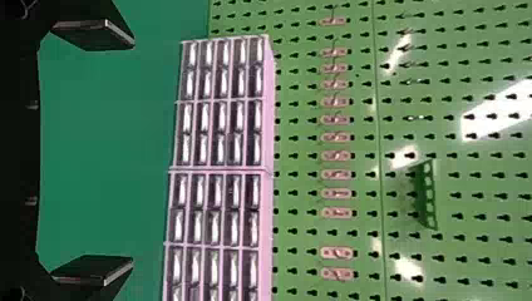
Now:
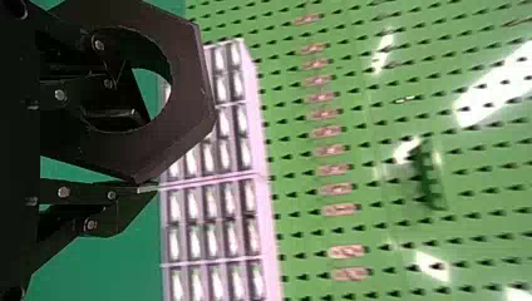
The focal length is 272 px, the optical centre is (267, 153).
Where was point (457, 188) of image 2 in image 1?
[450, 210]
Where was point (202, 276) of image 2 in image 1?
[201, 259]
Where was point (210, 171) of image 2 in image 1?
[220, 161]
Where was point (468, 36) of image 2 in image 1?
[488, 65]
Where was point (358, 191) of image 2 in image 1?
[357, 198]
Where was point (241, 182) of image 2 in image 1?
[249, 176]
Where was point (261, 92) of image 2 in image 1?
[278, 88]
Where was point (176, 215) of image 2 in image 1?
[182, 198]
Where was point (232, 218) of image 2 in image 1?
[236, 210]
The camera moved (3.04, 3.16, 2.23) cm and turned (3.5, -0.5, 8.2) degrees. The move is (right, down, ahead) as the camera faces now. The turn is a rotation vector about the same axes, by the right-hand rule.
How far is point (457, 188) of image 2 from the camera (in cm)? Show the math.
In image 1: (450, 210)
Lens distortion: small
Corrected for the turn = (450, 210) rotated by (-3.5, 0.5, -8.2) degrees = (463, 200)
Disparity in y = 200 - 188 = 12 px
Pixels from centre = 200 - 153 = 47 px
Depth = (focal length × move down - pixels from centre × move ahead) / disparity = (272 × 3.16 - 47 × 2.23) / 12 = (859.52 - 104.81) / 12 = 754.71 / 12 = 62.9 cm
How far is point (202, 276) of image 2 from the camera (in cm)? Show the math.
In image 1: (201, 259)
Lens distortion: small
Corrected for the turn = (201, 259) rotated by (-3.5, 0.5, -8.2) degrees = (219, 287)
Disparity in x = 219 - 202 = 17 px
Pixels from centre = 219 - 267 = -48 px
Depth = (focal length × move right - pixels from centre × move ahead) / disparity = (272 × 3.04 - (-48) × 2.23) / 17 = (826.88 - (-107.04)) / 17 = 933.92 / 17 = 54.9 cm
